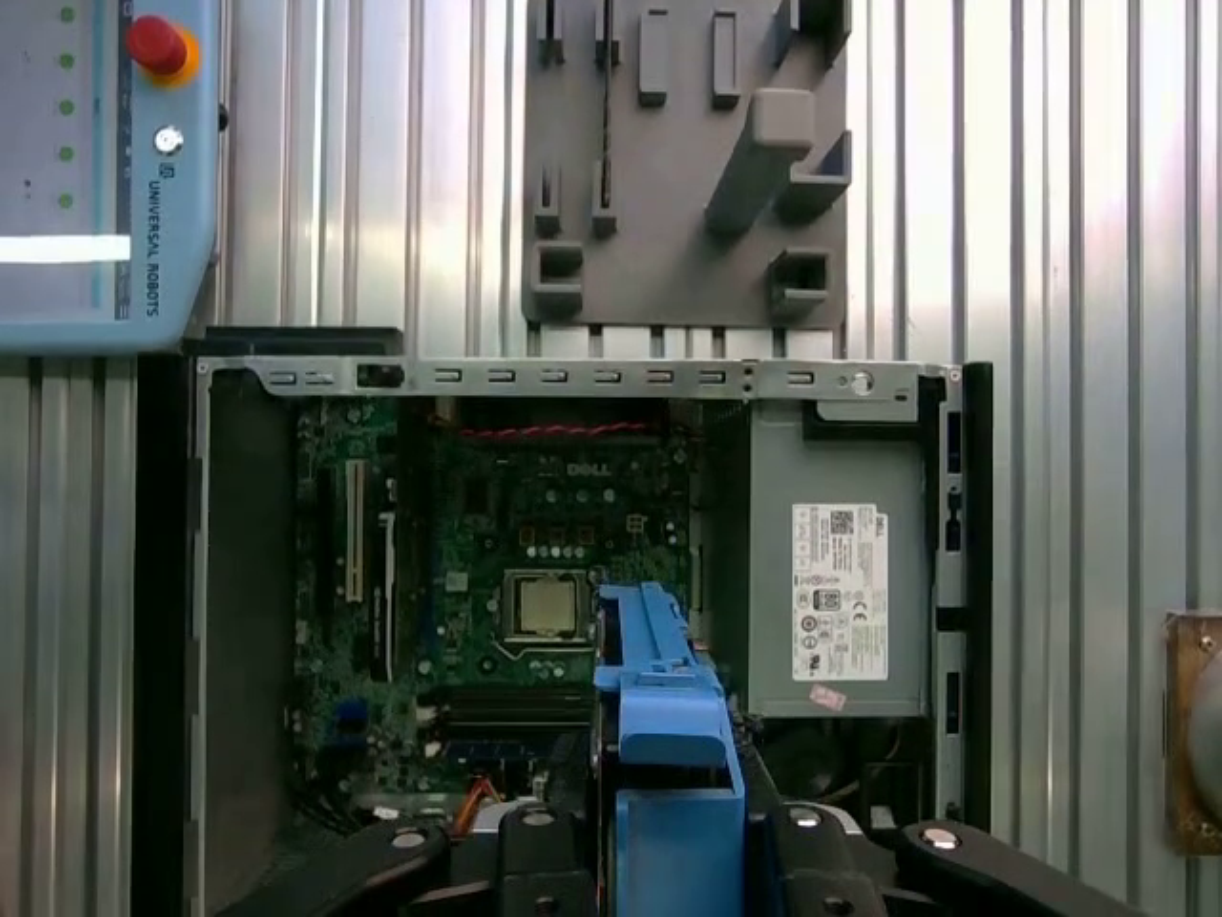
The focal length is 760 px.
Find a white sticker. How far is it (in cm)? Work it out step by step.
Position in the image: (837, 535)
Opposite edges: (840, 505), (840, 681)
Size in pixels = 681 - 505 = 176 px
True size ≈ 7.7 cm
Depth = focal length × true size / size in pixels = 760 × 7.7 / 176 = 33.2 cm
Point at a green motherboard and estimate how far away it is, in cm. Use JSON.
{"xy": [455, 549], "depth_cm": 46.8}
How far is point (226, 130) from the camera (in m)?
0.479
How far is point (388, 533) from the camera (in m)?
0.398
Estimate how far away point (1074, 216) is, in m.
0.498
